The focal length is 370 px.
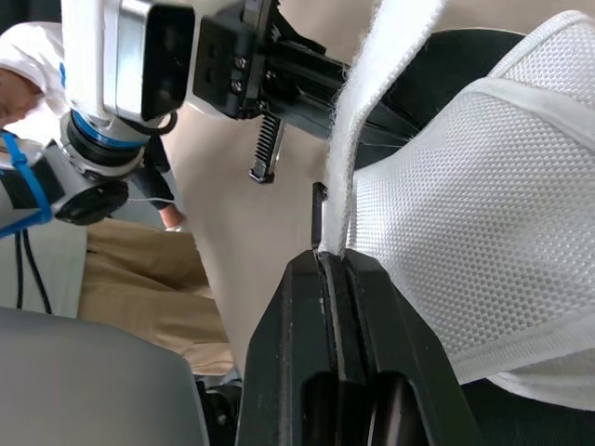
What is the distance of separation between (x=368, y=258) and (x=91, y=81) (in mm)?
120

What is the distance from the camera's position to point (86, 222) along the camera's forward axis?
1.063 ft

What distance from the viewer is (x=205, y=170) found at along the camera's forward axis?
0.329 m

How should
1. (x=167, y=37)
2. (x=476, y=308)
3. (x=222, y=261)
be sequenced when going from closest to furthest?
1. (x=476, y=308)
2. (x=167, y=37)
3. (x=222, y=261)

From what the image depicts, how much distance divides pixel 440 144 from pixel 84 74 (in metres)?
0.129

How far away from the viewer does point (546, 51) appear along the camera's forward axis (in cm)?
11.0

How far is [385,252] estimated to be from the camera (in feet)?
0.395

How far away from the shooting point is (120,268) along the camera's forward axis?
2.579ft

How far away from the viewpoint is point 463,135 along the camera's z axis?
0.115 metres

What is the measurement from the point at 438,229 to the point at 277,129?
0.361 ft

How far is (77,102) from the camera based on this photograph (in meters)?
0.140

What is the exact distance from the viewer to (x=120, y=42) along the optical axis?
12.4 centimetres

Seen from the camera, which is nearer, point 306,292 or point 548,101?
point 306,292

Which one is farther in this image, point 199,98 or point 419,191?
point 199,98

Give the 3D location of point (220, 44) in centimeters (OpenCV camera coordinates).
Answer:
(-3.3, -7.6, 15.3)

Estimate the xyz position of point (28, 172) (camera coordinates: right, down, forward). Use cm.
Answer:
(-21.8, -4.3, 29.1)

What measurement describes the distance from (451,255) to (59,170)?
30.1cm
